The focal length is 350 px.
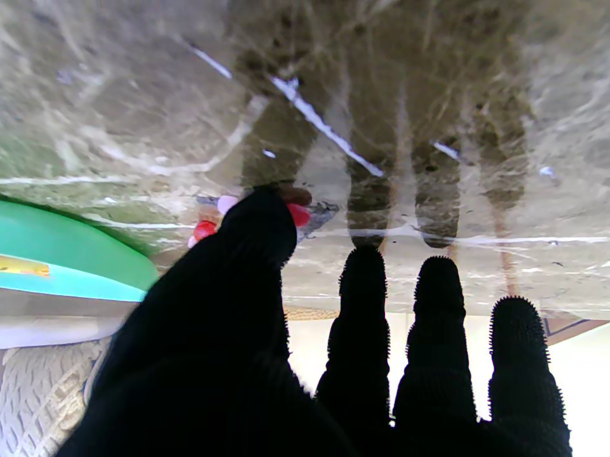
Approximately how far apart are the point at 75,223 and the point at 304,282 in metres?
0.14

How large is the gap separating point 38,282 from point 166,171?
0.18 meters

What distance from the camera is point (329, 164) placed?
94 mm

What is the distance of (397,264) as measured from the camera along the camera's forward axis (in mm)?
180

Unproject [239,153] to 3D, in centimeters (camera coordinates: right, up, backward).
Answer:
(-1.7, 2.0, -9.5)

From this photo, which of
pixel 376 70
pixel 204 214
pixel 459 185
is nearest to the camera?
pixel 376 70

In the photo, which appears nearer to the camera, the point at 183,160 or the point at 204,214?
the point at 183,160

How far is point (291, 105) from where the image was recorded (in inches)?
2.95

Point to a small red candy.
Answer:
(300, 214)

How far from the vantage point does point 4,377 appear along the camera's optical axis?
53.3 cm

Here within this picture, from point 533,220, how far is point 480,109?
0.212ft

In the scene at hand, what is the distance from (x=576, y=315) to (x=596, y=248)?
20.0 cm

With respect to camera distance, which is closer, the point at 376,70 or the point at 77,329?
the point at 376,70

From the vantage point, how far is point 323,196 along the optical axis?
113 millimetres

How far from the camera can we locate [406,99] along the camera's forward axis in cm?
6.8

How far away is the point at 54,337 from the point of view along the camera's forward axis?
0.53 meters

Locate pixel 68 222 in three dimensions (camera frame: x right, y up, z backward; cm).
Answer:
(-10.2, 0.3, -15.8)

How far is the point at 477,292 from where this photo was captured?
22.5 centimetres
